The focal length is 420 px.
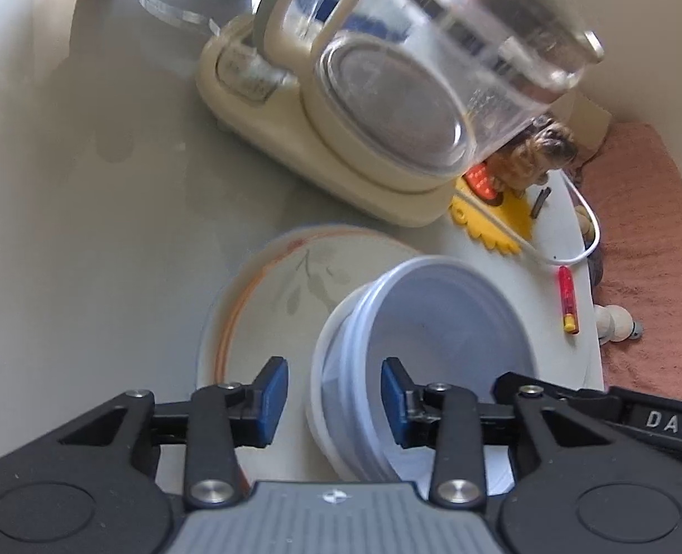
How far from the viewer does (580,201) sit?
61.0cm

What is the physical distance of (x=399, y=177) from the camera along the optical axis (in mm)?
278

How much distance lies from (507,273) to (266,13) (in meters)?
0.315

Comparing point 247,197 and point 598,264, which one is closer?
point 247,197

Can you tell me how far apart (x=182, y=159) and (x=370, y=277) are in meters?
0.145

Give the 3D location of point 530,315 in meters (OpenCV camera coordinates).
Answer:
(0.188, 0.038, 0.391)

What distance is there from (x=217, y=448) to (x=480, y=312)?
0.155 meters

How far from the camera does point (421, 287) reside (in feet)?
0.629

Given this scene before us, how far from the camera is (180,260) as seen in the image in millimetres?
236

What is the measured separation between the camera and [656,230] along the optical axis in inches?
49.98

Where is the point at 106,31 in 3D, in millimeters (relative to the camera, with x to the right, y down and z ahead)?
(-189, -199, 261)

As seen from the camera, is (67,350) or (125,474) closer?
(125,474)

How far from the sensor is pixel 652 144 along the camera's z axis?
1395 mm

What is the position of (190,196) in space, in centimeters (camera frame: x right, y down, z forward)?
(-9.6, -5.1, 25.3)

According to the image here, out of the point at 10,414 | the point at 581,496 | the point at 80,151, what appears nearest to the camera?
the point at 581,496

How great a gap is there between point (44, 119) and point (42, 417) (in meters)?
0.187

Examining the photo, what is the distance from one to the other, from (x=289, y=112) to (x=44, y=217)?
173 millimetres

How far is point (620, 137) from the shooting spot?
148.9 cm

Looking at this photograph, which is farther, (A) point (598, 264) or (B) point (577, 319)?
(A) point (598, 264)

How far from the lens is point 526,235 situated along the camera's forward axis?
438 millimetres

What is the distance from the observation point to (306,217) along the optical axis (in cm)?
29.3

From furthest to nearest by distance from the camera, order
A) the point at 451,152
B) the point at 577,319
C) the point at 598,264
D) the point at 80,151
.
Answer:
the point at 598,264
the point at 577,319
the point at 451,152
the point at 80,151

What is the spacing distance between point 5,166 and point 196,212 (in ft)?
0.437
